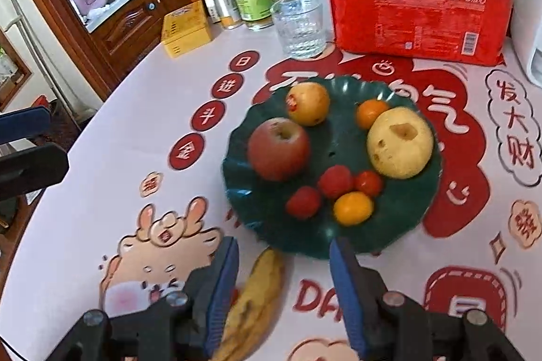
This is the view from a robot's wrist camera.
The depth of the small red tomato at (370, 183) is 27 cm.
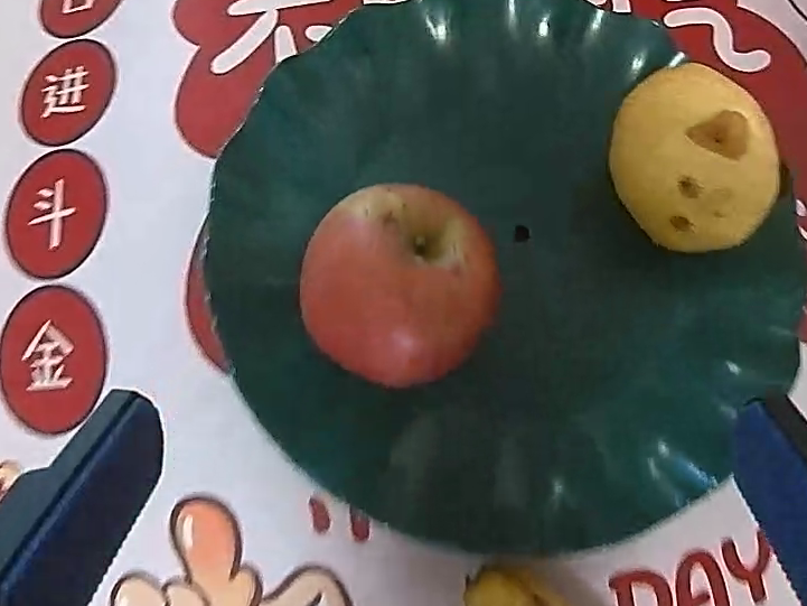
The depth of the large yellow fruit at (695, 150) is 24 cm.
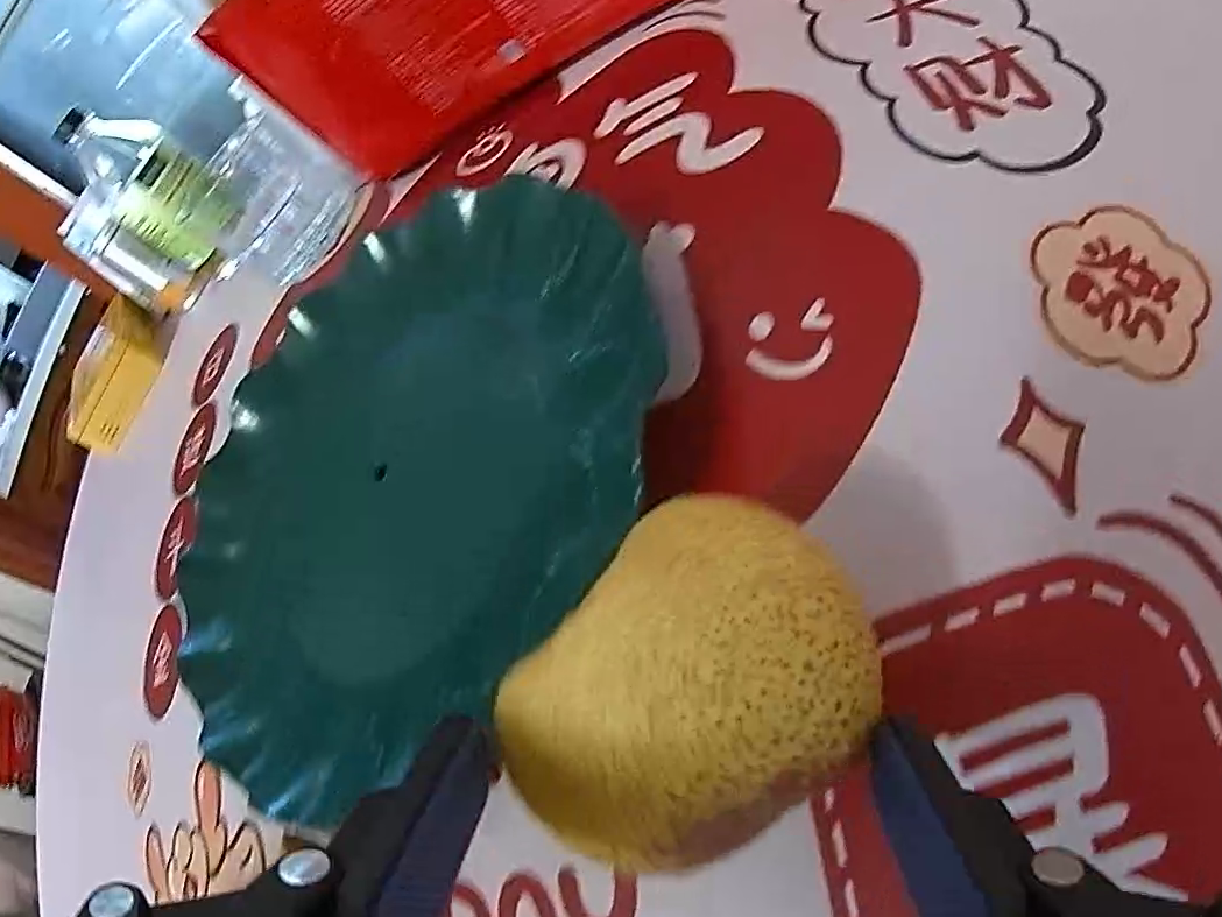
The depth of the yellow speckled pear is 11 cm.
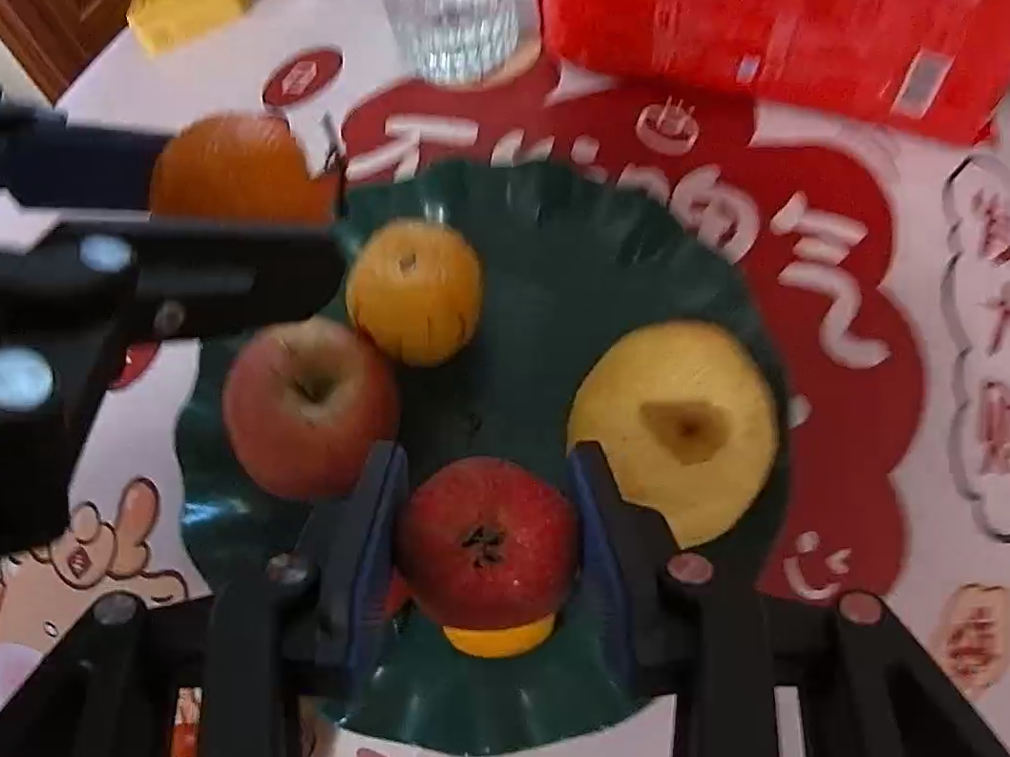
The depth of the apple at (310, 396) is 18 cm.
